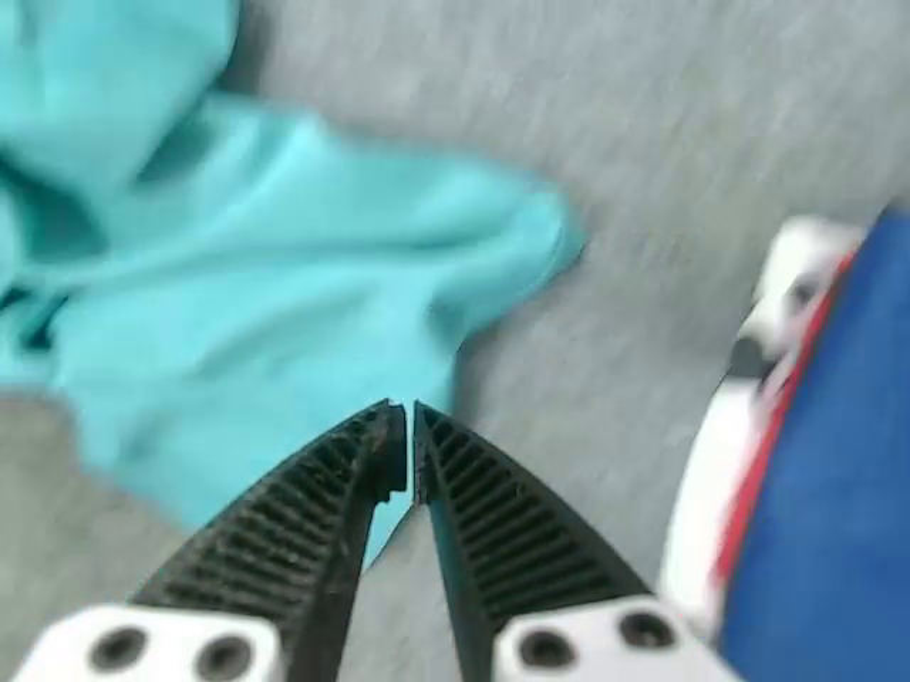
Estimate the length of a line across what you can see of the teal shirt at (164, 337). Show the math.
Actual span ≈ 14.7 cm
Opposite edges: (90, 465), (297, 112)
Apparent span = √((297 − 90)² + (465 − 112)²) = 409 px
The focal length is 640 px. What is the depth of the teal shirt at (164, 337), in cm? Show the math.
Distance from the camera = focal length × actual span / apparent span = 640 × 14.7 / 409 = 23.0 cm
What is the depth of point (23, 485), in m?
0.24
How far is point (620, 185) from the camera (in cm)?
22.1
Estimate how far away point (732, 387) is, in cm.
22.0
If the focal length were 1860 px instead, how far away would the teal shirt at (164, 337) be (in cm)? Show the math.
Distance from the camera = focal length × actual span / apparent span = 1860 × 14.7 / 409 = 66.9 cm
